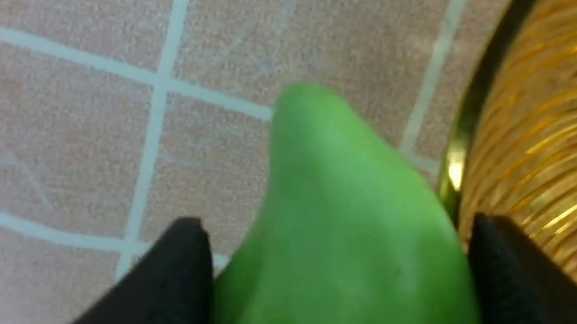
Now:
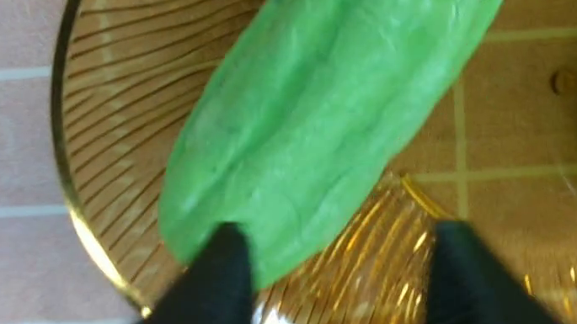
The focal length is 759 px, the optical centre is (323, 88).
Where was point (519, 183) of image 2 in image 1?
out of view
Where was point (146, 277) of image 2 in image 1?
hidden
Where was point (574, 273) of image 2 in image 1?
out of view
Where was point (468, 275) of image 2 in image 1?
on the gripper
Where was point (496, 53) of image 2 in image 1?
out of view
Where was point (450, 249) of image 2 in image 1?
on the gripper
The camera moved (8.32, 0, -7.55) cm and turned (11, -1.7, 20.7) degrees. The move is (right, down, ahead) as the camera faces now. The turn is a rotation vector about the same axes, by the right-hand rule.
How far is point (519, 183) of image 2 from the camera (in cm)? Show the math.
Same point in image 1: out of view, so can't triangulate
Estimated depth: about 20.4 cm
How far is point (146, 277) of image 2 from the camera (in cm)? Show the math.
Same point in image 1: hidden, so can't triangulate
Estimated depth: about 18.5 cm
